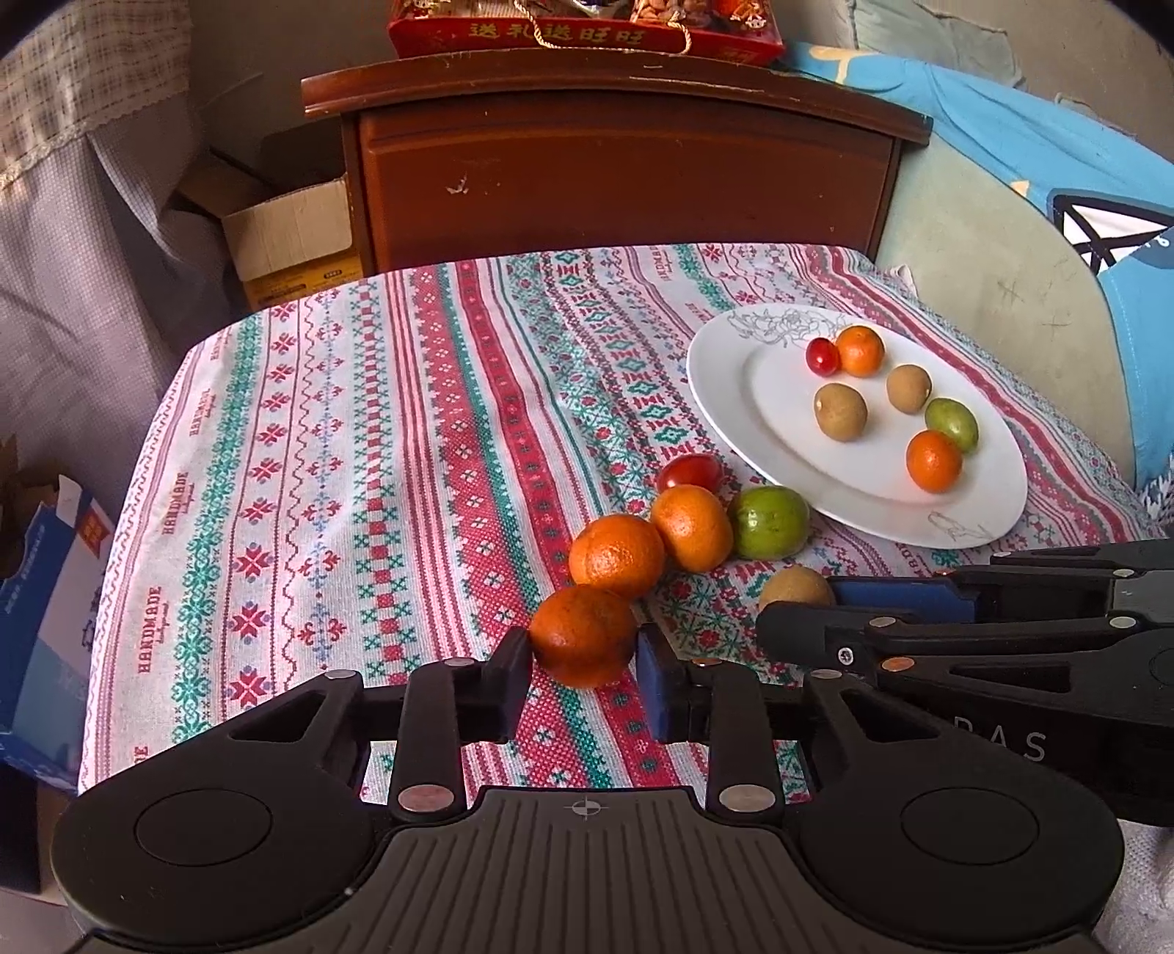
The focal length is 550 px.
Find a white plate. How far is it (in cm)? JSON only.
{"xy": [752, 382], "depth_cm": 27.9}
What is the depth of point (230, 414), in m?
0.256
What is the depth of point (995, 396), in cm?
29.7
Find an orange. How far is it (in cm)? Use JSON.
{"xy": [580, 630], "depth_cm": 14.3}
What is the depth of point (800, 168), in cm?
35.8
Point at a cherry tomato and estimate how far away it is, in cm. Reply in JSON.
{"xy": [695, 468], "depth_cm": 21.8}
